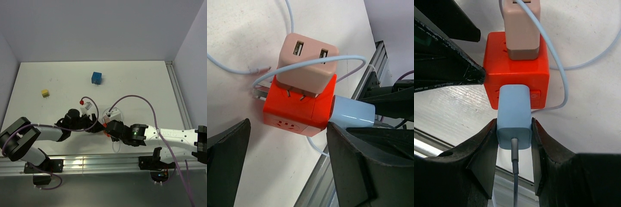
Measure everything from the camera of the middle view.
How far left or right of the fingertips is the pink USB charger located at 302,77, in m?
right: 0.011
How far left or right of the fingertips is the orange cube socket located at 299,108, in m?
right: 0.010
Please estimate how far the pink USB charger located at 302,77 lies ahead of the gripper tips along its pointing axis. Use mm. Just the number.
17
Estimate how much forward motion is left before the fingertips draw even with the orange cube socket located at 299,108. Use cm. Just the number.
1.2
